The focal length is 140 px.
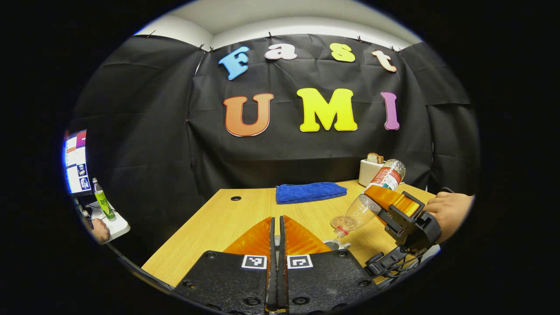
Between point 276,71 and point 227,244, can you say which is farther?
point 276,71

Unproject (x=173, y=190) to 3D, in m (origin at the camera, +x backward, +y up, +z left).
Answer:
(-0.615, -0.190, 0.596)

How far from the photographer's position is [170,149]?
2.010 ft

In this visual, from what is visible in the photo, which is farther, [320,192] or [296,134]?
[296,134]

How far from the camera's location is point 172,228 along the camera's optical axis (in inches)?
21.57

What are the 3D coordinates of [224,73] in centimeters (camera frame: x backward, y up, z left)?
(-74.3, 68.8, 37.6)

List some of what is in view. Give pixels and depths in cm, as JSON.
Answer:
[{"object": "folded blue towel", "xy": [310, 193], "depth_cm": 59.7}, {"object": "wooden table", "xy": [219, 218], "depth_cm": 43.2}, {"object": "toaster", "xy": [369, 170], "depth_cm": 61.6}]

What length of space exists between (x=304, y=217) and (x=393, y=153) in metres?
0.76

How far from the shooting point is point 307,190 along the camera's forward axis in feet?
2.07

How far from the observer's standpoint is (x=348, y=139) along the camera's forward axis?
709 millimetres

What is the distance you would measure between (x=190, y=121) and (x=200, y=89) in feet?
0.87

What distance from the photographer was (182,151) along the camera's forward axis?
0.69m

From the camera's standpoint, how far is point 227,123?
2.466ft

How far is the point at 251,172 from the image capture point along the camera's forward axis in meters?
0.77

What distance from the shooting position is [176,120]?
0.63m

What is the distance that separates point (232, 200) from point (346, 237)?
0.51 metres

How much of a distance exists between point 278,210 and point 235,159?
1.358ft
